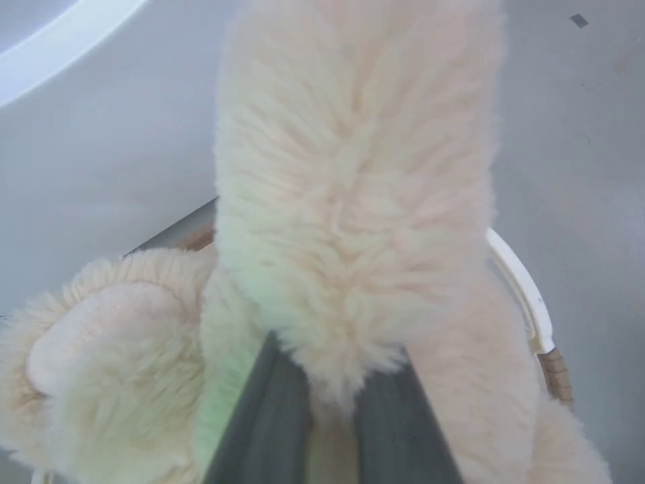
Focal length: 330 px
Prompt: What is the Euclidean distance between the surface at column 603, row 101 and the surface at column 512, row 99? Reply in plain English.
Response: The distance is about 0.114 metres.

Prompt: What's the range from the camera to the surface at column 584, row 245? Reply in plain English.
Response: That's 0.343 metres.

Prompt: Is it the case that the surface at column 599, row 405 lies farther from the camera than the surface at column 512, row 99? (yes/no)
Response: no

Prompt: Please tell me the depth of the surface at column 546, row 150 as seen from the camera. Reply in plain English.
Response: Roughly 0.371 metres from the viewpoint.

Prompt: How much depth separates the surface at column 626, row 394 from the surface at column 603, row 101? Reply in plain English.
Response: 0.067 metres behind.

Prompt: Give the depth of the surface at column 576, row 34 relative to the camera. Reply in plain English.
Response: Looks like 0.398 metres.

